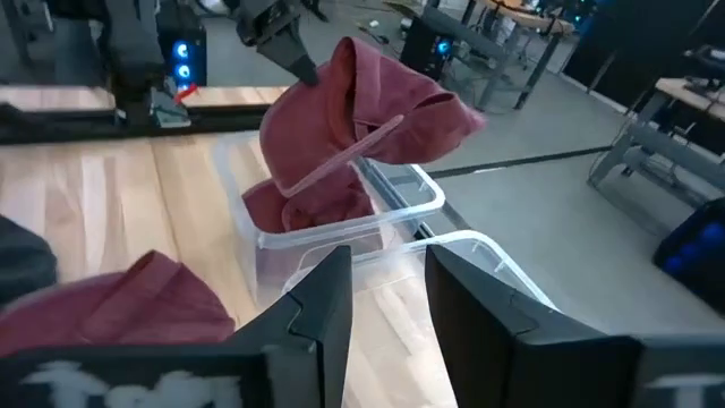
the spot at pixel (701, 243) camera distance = 2.09 meters
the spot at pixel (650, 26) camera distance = 3.92 meters
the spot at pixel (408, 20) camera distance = 5.29 meters
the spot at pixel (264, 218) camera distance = 0.49 meters
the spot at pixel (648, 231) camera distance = 2.62 meters
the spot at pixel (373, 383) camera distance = 0.42 meters
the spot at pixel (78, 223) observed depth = 0.48 meters
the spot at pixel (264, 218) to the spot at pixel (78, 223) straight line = 0.24 meters
